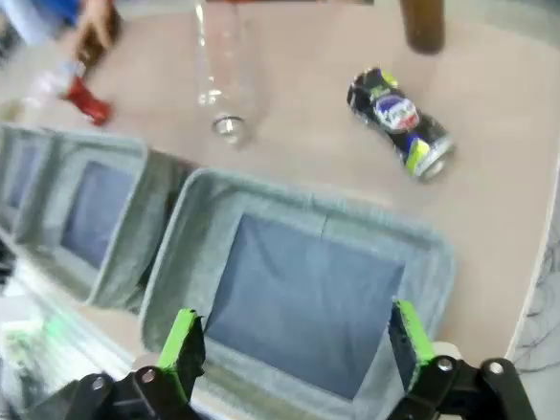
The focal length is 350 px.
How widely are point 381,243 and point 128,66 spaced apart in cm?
58.6

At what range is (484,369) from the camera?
8.5 cm

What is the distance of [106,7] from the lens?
611 mm

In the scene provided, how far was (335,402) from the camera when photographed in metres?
0.34

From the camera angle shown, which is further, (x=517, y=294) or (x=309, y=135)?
(x=309, y=135)

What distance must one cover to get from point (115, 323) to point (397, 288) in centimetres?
41.8

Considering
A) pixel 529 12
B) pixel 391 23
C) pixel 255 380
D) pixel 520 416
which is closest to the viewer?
pixel 520 416

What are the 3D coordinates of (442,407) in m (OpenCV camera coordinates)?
(0.051, 0.061, 0.088)

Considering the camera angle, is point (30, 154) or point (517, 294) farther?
point (30, 154)

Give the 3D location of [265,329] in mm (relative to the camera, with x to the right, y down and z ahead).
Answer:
(-17, 139, 387)

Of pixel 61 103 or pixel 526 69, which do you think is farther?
pixel 61 103

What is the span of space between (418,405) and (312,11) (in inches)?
21.19

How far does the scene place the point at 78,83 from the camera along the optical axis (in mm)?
509

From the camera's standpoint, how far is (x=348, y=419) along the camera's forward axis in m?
0.32

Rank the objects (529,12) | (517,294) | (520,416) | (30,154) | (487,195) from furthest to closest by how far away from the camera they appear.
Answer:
(529,12) → (30,154) → (487,195) → (517,294) → (520,416)

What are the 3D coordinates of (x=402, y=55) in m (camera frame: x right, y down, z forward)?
(0.160, -0.204, 0.407)

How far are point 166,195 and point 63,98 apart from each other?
29.6 cm

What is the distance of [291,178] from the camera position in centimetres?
42.5

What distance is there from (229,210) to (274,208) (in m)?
0.06

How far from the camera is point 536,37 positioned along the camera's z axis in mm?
1075

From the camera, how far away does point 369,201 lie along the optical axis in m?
0.38

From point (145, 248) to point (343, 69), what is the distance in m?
0.35

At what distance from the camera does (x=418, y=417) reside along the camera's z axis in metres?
0.07
